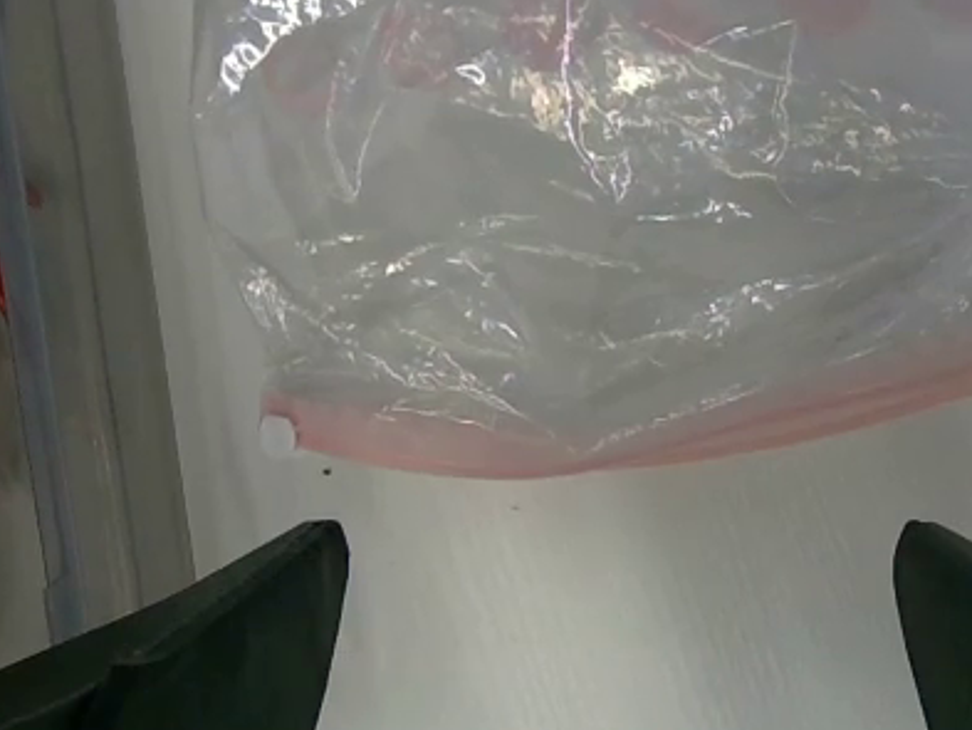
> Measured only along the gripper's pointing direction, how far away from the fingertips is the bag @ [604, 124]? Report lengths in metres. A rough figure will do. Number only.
0.19
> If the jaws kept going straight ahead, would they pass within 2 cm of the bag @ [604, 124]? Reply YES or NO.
NO.
